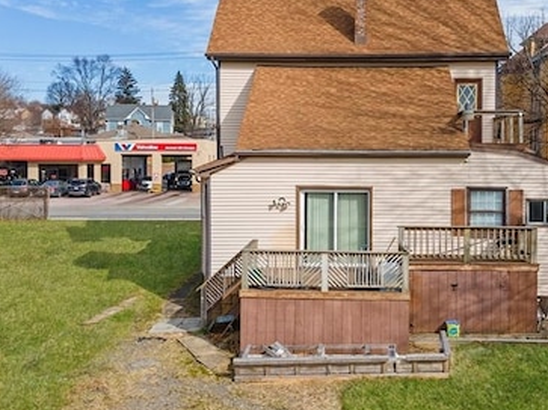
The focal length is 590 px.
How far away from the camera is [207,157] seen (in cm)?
5451

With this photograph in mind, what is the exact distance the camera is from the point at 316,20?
1914cm

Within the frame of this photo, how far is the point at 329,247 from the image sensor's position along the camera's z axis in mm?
14502

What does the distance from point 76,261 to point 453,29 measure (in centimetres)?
1470

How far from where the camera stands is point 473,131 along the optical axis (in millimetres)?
16440

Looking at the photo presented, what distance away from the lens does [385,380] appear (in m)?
10.5

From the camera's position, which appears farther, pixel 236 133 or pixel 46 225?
pixel 46 225

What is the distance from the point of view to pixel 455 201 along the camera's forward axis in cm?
1411

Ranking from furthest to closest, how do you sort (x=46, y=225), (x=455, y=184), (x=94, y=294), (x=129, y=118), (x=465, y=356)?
(x=129, y=118), (x=46, y=225), (x=94, y=294), (x=455, y=184), (x=465, y=356)

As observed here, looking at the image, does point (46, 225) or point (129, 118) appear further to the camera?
point (129, 118)

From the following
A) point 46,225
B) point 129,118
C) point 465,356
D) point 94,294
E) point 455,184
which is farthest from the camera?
point 129,118

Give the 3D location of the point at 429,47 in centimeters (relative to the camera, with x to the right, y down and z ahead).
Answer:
(472, -479, 1749)

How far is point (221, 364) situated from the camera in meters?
11.7

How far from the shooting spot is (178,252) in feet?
74.9

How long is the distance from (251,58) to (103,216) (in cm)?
2022

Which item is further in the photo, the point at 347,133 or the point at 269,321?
the point at 347,133

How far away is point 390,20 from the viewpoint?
62.3ft

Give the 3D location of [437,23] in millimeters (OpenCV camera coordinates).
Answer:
(5279, -5899, 18629)

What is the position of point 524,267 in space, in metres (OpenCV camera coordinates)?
(5.51, 1.38, 12.58)

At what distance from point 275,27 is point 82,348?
36.6ft

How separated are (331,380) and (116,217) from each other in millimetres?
25798

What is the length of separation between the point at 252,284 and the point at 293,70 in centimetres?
772

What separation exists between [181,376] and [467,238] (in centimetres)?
659
